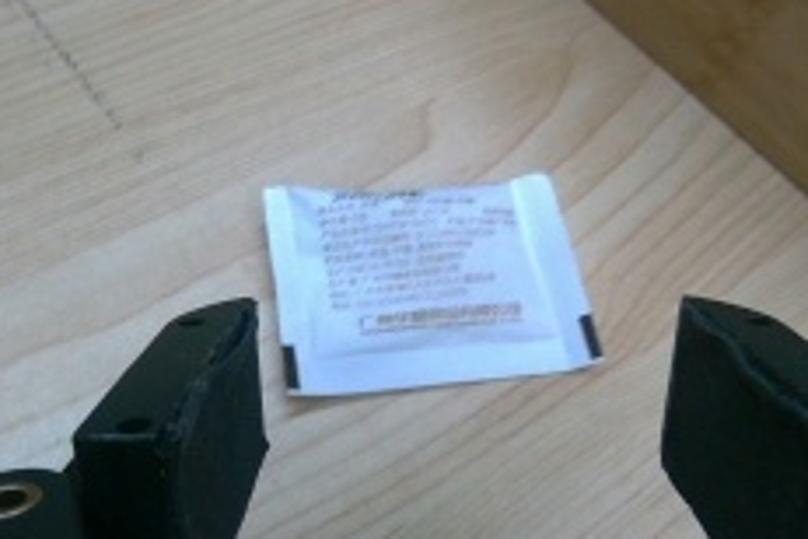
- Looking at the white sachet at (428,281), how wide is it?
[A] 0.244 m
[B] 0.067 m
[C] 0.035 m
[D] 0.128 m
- [B]
